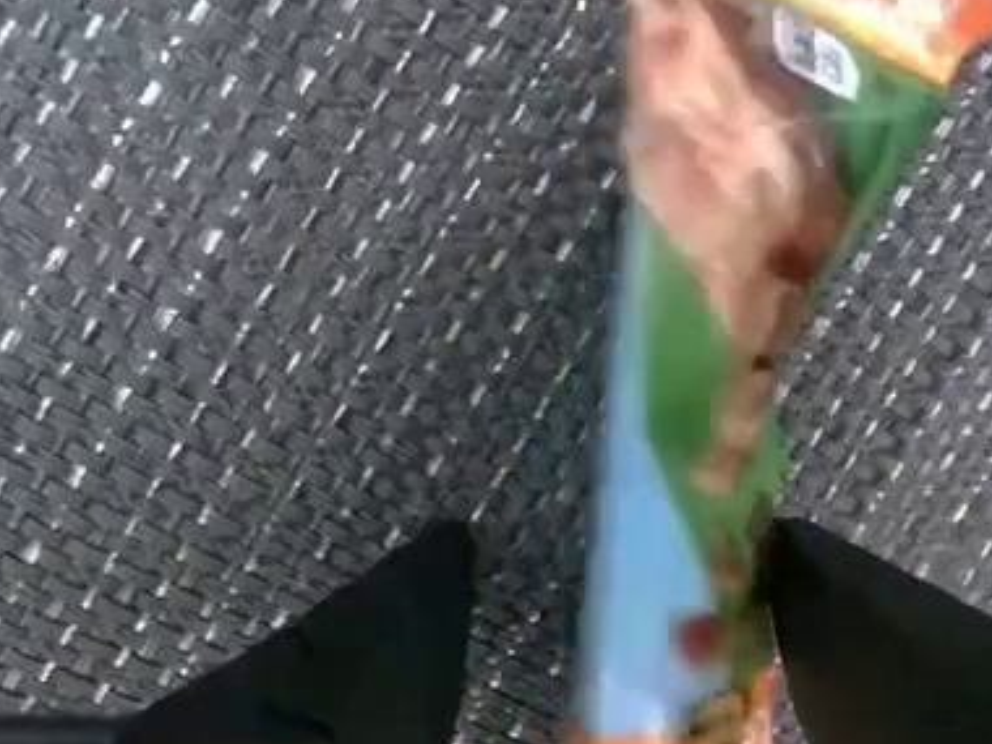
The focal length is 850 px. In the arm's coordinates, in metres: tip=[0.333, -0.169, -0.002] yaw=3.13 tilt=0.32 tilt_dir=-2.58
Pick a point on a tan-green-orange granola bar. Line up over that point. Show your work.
Tan-green-orange granola bar: pixel (713, 434)
Going straight down, the gripper lands at: (627, 563)
Error right in the image ≈ 0.005 m
Error up in the image ≈ 0.020 m
Image right, in the arm's axes = (cos(yaw), sin(yaw)) = (cos(3.13), sin(3.13)) = (-1.000, 0.012)
Image up, in the arm's axes = (-sin(yaw), cos(yaw)) = (-0.012, -1.000)
Move = error right × image right + error up × image up = 0.005 × (-1.000, 0.012) + 0.020 × (-0.012, -1.000) = (-0.005, -0.020) m
Target = tip + move = (0.333, -0.169) + (-0.005, -0.020) = (0.328, -0.189) m
Length of the move = √((-0.005)² + (-0.020)²) = 0.021 m
Lined up before the move (within 0.02 m)? 0.021 ≥ 0.02, so no
